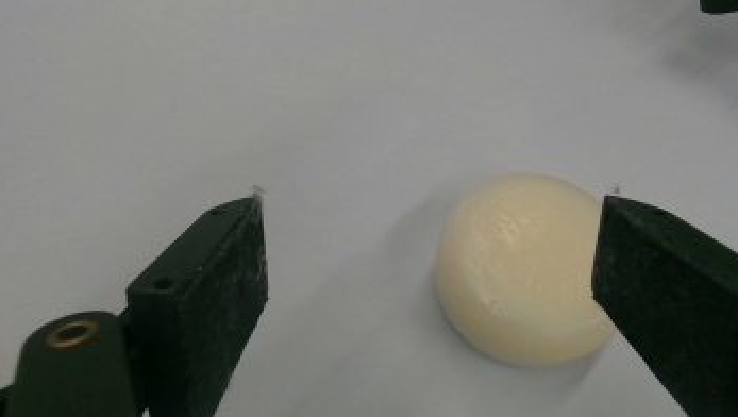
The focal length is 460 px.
How far is the surface at (296, 396) from me, looking through this camera? Report lengths in cm.
15.9
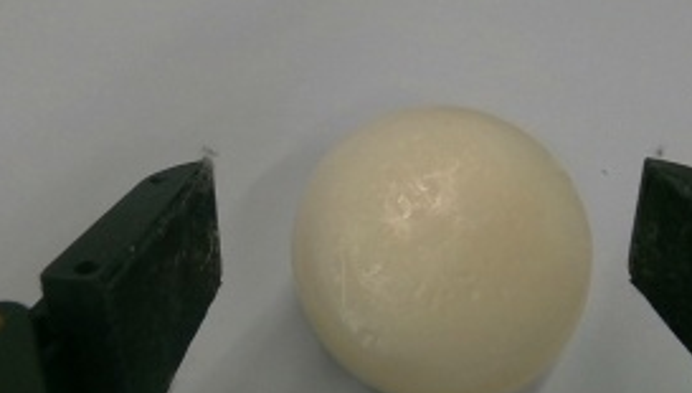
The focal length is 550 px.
How far is the surface at (242, 199) from me, looking through this camera? Report lengths in cm.
15.7
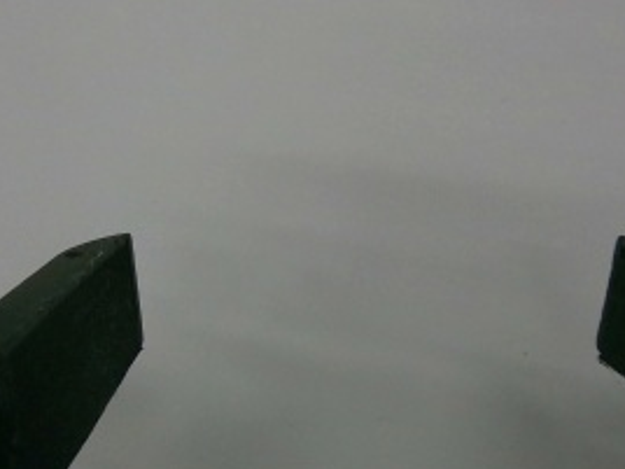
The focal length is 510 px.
How far is the surface at (432, 248) from me, looking through this camera? Report lengths in cm.
14.1
